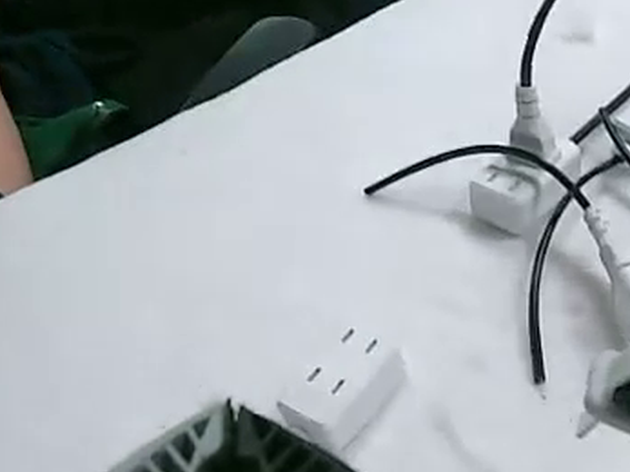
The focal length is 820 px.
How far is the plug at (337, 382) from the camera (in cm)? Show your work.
Physical size ≈ 2.8 cm
Edge pixels: (314, 362), (375, 416)
Size in pixels = √((375 − 314)² + (416 − 362)²) = 81 px
Distance from the camera = focal length × physical size / size in pixels = 820 × 2.8 / 81 = 28.3 cm
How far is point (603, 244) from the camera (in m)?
0.29
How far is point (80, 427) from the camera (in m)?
0.32
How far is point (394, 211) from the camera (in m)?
0.34
